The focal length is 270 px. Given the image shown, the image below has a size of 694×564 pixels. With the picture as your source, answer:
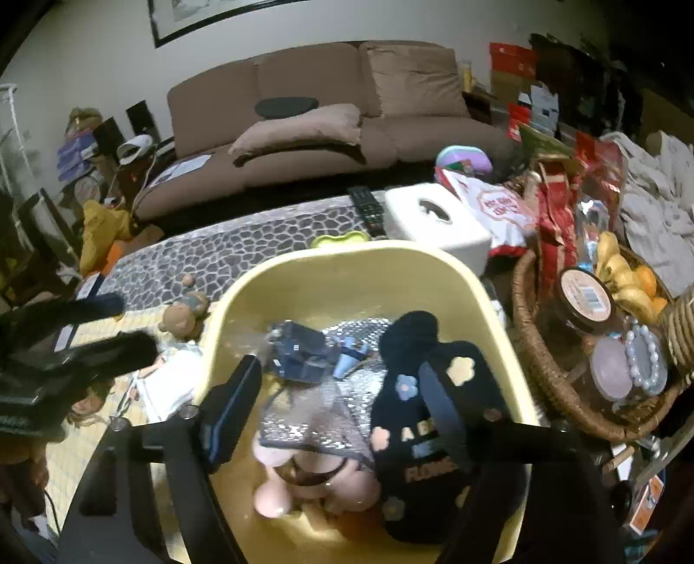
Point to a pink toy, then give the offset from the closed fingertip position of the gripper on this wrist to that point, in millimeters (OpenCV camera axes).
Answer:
(278, 490), offset (-50, 121, 31)

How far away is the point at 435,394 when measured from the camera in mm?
96

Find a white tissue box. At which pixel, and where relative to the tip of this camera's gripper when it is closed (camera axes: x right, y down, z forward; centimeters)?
(434, 221), offset (12.8, -12.9, 21.8)

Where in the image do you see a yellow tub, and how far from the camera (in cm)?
[356,260], 23.7 cm

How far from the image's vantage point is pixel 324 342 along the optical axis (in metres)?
0.240

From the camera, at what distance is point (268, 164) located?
3.037 ft

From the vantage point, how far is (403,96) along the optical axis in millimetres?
1153

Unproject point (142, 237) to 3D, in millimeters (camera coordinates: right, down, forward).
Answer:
(-916, -234, 975)

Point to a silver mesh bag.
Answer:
(312, 421)

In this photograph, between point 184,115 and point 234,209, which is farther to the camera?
point 184,115

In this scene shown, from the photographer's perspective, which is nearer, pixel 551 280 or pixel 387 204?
pixel 551 280

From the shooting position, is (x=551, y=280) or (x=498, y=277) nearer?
(x=551, y=280)

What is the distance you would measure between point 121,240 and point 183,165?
1.574ft

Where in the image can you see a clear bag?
(299, 352)

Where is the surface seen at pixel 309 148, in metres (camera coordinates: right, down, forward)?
(-0.119, -0.531, 0.913)

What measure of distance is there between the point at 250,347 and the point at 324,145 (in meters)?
0.906

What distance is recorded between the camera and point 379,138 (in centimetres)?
97.2

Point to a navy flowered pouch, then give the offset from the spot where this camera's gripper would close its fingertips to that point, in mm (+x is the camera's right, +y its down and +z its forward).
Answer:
[412,334], offset (59, 2, 87)

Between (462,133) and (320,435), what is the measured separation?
4.156 ft

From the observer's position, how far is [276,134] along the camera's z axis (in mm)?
867

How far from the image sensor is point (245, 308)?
221 millimetres

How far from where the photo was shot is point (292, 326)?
22.2 centimetres

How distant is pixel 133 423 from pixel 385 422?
36.1 cm
